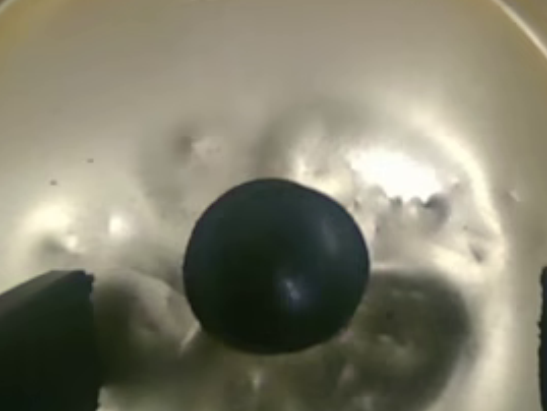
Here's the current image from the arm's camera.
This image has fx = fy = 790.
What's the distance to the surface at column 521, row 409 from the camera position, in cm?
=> 13.9 cm
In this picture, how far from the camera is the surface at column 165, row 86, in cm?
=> 14.1 cm
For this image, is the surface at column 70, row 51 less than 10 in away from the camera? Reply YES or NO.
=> YES
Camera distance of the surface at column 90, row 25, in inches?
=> 5.6 in
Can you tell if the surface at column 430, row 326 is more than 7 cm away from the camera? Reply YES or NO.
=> YES
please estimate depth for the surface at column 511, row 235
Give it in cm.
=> 14.1 cm
